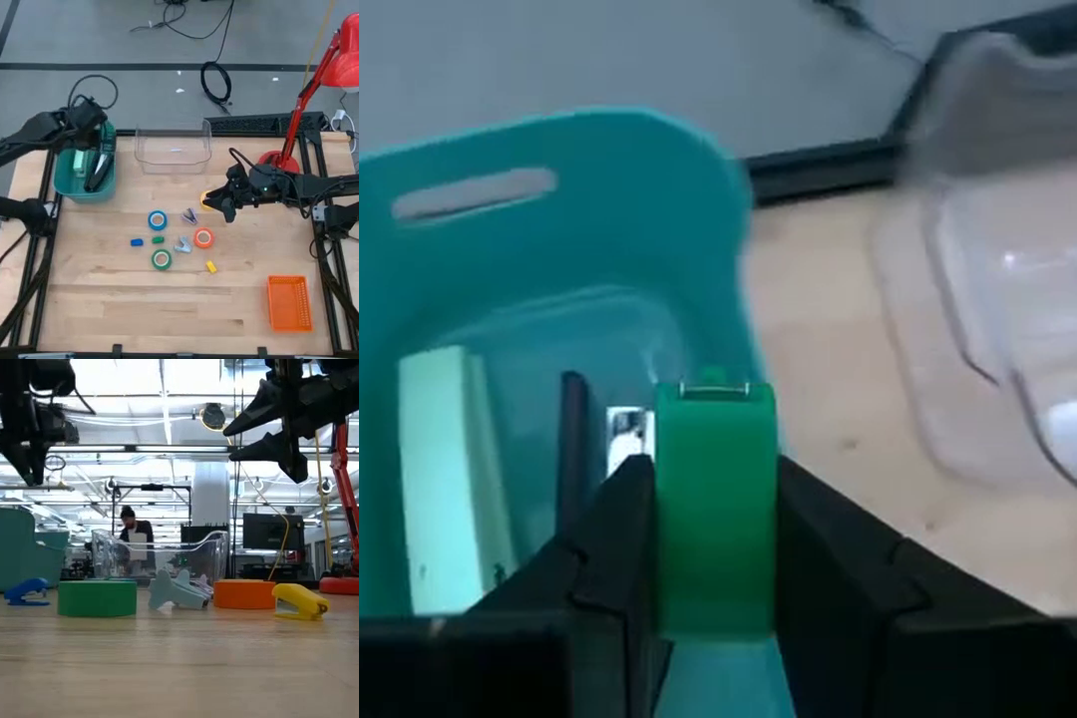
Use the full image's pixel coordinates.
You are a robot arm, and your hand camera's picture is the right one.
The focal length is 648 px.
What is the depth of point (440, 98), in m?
1.210
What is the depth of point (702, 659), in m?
0.283
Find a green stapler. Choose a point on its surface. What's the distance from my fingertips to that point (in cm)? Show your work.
Where the fingertips would meet: pixel (703, 478), depth ≈ 11.0 cm
Green stapler: pixel (712, 507), depth ≈ 8.8 cm
Ahead = object depth − fingertip depth = 8.8 − 11.0 = -2.2 cm
Right of the fingertips ≈ -0.1 cm
Down from the fingertips ≈ 0.0 cm
Total distance = √(ahead² + right² + down²) = √((-2.2)² + (-0.1)² + 0.0²) = 2.2 cm
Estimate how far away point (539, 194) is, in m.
0.251
